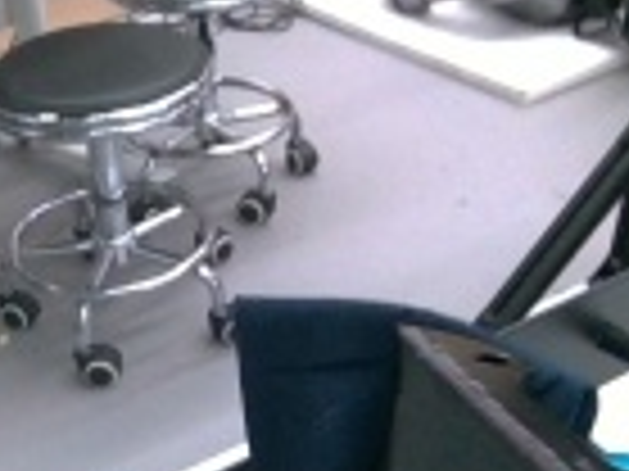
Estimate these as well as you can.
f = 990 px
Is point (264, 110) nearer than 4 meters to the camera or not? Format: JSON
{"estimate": true}
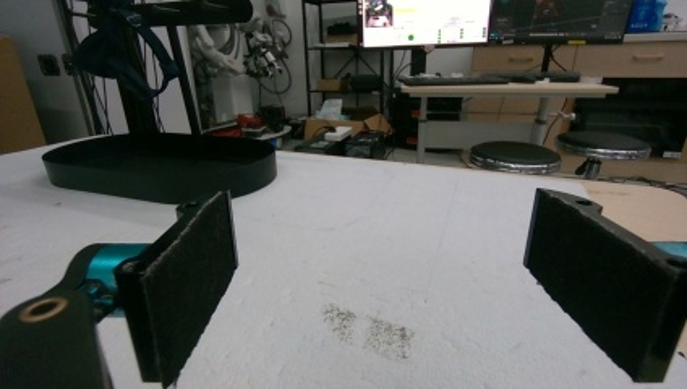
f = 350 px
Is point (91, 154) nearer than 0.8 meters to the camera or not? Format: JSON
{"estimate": true}
